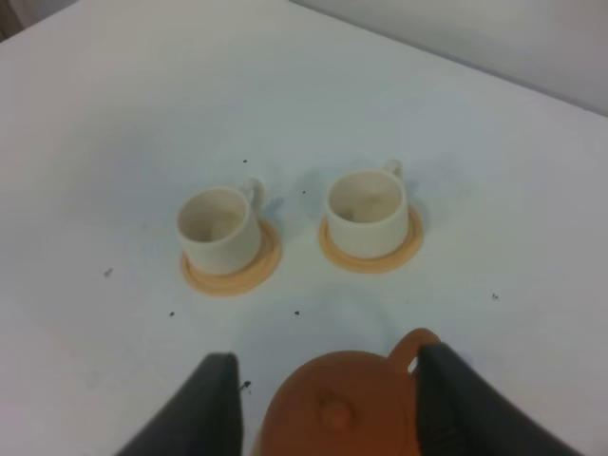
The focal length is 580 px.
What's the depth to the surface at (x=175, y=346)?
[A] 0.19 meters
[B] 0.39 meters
[B] 0.39 meters
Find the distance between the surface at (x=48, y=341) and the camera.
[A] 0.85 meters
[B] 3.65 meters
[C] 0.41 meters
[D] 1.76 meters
[C] 0.41 meters
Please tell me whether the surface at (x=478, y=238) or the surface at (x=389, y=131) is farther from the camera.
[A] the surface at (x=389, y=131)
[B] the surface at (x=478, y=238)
[A] the surface at (x=389, y=131)
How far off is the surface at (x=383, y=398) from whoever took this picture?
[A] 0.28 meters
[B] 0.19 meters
[A] 0.28 meters
